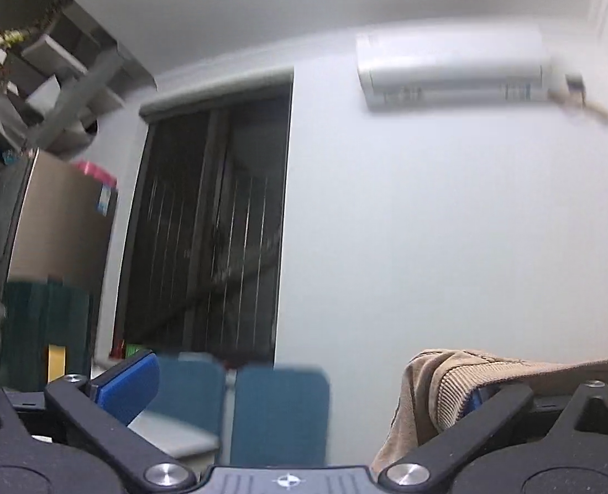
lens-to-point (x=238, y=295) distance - 5.6 feet
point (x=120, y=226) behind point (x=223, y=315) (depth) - 0.9 feet
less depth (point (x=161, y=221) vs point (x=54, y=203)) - point (x=54, y=203)
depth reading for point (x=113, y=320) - 6.2 feet
